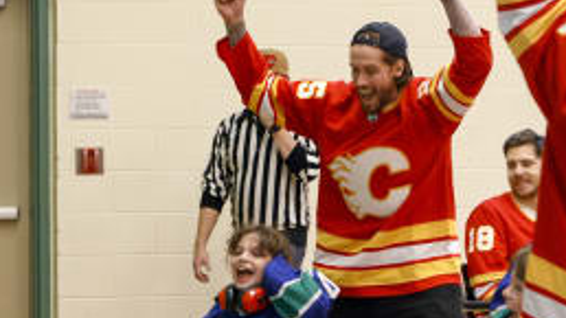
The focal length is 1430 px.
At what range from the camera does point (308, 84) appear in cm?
389

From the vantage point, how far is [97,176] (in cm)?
599

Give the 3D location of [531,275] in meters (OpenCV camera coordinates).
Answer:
(0.36, 0.17, 2.08)

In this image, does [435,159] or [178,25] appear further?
[178,25]

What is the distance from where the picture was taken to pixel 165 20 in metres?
6.05

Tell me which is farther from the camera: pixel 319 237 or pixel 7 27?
pixel 7 27

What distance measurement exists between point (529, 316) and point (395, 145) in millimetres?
1651

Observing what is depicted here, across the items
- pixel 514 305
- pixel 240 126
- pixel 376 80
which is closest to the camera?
pixel 514 305

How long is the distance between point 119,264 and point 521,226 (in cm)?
185

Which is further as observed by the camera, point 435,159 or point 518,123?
point 518,123

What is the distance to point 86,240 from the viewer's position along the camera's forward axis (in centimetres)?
598

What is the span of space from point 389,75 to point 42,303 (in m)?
2.76

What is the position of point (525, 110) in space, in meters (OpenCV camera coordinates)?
(1.09, -0.22, 6.39)

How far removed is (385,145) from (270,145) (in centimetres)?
171

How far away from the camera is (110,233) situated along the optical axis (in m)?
6.00

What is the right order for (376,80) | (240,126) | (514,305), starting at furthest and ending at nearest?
(240,126) → (376,80) → (514,305)

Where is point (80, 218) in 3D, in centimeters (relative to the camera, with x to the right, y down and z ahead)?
(-84, 25, 597)

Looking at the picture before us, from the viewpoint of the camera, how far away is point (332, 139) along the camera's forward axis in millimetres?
3784

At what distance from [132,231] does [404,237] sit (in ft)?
8.18

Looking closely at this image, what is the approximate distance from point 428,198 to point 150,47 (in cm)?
255

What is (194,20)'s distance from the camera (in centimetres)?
607

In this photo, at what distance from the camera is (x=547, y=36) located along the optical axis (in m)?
2.01

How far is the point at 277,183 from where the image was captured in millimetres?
5377
